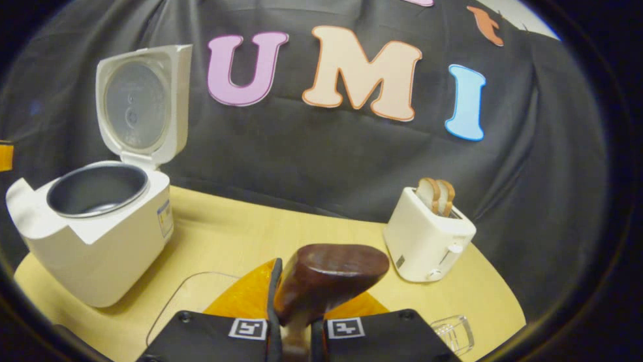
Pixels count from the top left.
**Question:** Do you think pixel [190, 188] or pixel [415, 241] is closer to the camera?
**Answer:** pixel [415, 241]

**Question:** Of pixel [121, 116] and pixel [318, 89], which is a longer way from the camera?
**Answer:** pixel [318, 89]

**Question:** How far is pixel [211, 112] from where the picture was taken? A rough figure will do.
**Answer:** 61 cm

